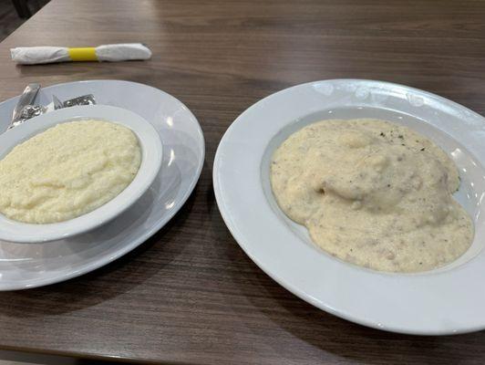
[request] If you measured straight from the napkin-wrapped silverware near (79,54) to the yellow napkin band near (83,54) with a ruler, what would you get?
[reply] 0.6 cm.
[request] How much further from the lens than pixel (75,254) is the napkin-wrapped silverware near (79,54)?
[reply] 26.4 cm.
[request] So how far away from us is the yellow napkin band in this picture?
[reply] 81.5 cm.
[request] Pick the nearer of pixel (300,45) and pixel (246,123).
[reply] Pixel (246,123).
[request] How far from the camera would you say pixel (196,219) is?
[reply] 58.9 cm.
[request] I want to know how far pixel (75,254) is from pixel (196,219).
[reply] 13.4 cm.
